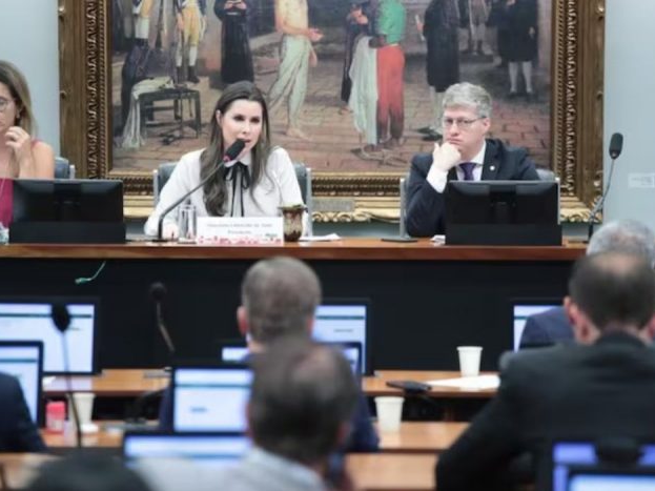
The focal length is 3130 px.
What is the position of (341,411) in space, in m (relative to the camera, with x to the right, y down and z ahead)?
(0.02, 0.27, 5.04)

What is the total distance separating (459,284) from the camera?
1355 cm

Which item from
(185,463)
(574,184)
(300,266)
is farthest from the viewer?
(574,184)

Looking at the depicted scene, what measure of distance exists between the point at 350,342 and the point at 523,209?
3440 mm

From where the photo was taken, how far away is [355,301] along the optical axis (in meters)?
11.2

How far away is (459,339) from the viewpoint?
44.0 ft

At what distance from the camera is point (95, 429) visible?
30.6 feet

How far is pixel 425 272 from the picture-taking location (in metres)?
13.6

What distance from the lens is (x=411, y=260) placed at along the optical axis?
1355 centimetres

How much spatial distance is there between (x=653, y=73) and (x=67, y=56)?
12.0 feet

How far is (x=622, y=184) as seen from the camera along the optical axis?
64.1 ft

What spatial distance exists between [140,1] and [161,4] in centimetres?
14

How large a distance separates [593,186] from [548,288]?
18.8 ft

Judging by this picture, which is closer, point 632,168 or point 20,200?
point 20,200

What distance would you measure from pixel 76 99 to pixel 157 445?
12.7m

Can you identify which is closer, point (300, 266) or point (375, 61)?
point (300, 266)

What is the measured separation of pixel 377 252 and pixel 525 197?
83 cm

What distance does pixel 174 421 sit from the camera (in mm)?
8165

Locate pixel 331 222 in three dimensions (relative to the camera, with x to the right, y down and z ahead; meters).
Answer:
(0.03, -0.14, 19.27)

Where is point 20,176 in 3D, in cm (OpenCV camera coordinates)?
(-145, -33, 1483)

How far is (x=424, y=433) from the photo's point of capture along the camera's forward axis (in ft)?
30.6

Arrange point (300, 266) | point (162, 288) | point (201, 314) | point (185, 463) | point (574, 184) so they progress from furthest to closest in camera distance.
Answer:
point (574, 184) → point (201, 314) → point (162, 288) → point (300, 266) → point (185, 463)
